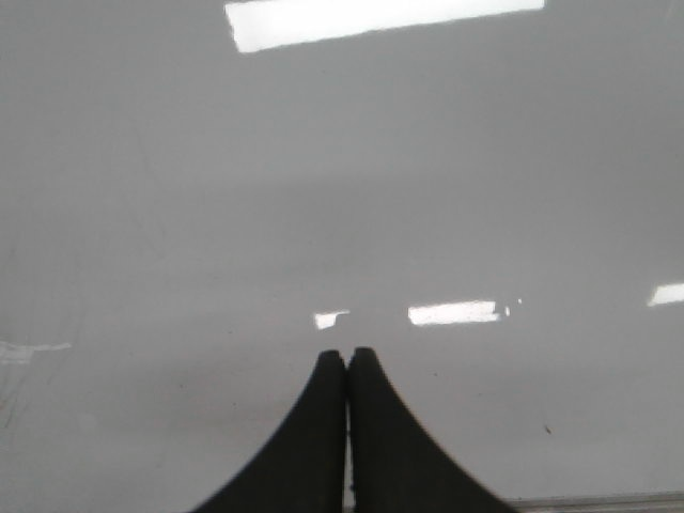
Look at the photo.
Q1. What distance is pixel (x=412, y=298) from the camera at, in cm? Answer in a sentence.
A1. The estimated depth of pixel (x=412, y=298) from the camera is 20.4 centimetres.

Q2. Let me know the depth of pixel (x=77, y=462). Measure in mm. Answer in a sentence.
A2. The estimated depth of pixel (x=77, y=462) from the camera is 206 millimetres.

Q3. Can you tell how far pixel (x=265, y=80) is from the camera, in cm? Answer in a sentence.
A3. The distance from the camera to pixel (x=265, y=80) is 21.2 centimetres.

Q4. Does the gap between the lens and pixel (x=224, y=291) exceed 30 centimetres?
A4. nope

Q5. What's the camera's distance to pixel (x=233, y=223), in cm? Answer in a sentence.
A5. The depth of pixel (x=233, y=223) is 20.9 centimetres.

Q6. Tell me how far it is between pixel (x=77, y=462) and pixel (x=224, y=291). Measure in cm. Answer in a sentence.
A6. The 3D distance between pixel (x=77, y=462) and pixel (x=224, y=291) comes to 8.7 centimetres.

